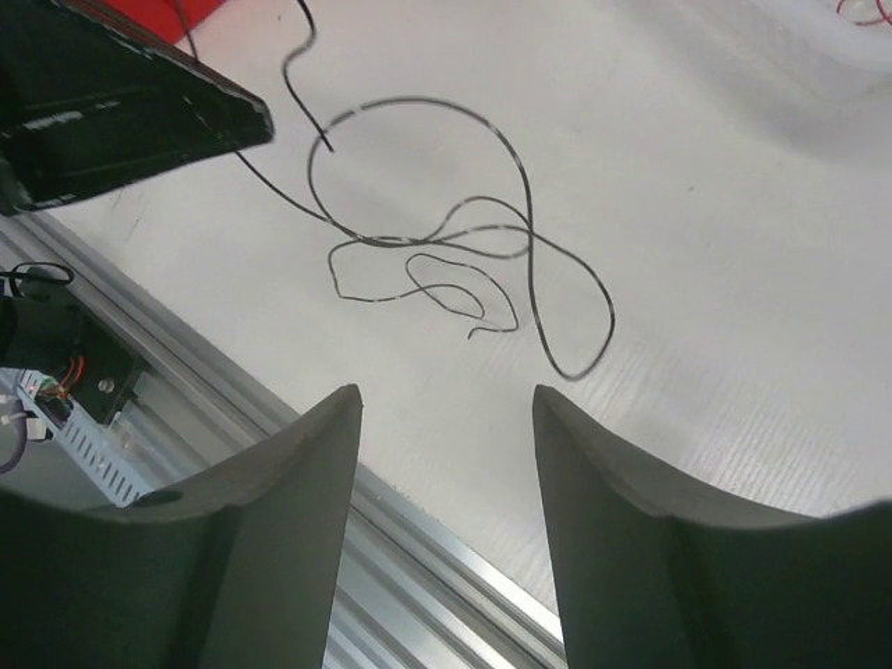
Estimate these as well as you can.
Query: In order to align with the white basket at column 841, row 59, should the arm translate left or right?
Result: Right.
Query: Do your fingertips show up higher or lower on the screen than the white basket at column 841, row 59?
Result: Lower.
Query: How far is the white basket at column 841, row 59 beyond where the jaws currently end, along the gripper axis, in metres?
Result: 0.143 metres.
